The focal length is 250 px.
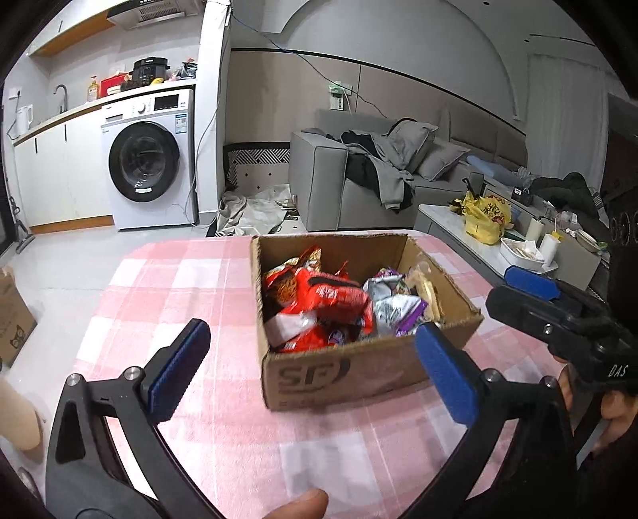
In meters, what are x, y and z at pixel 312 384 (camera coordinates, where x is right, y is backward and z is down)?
(0.002, -0.193, 0.114)

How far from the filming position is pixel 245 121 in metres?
1.865

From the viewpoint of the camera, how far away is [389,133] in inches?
84.58

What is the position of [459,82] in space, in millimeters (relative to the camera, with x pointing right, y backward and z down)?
(1839, -2056, -2107)

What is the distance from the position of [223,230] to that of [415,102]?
7.613ft

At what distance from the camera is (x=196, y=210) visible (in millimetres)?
1667

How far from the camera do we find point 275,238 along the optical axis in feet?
0.993

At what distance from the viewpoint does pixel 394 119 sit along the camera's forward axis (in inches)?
85.49

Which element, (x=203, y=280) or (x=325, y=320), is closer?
(x=325, y=320)

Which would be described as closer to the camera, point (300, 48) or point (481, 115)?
point (300, 48)

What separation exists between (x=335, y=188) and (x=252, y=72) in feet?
4.403

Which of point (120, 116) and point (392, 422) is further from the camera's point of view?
point (120, 116)

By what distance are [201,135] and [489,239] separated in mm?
1807

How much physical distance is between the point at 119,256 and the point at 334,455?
1.860 metres

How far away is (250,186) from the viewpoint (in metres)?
2.146

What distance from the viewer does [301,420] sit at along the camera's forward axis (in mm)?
214

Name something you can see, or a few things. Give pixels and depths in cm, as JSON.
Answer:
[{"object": "pink checked worktop", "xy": [191, 288], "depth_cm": 39.0}, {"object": "grey sofa", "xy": [359, 205], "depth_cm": 146.9}, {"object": "washing machine", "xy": [151, 160], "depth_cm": 131.6}]

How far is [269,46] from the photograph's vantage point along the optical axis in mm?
1536
